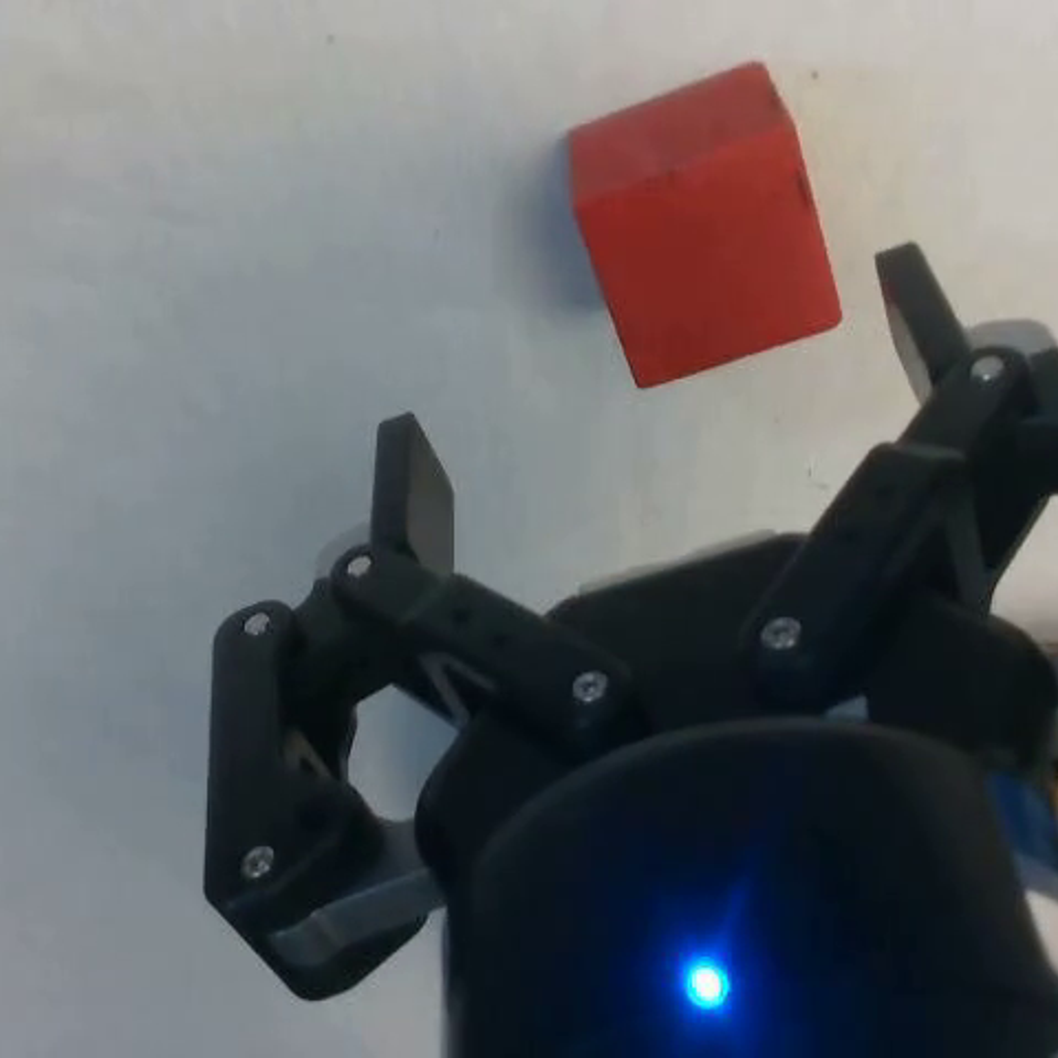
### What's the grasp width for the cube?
roughly 0.047 metres

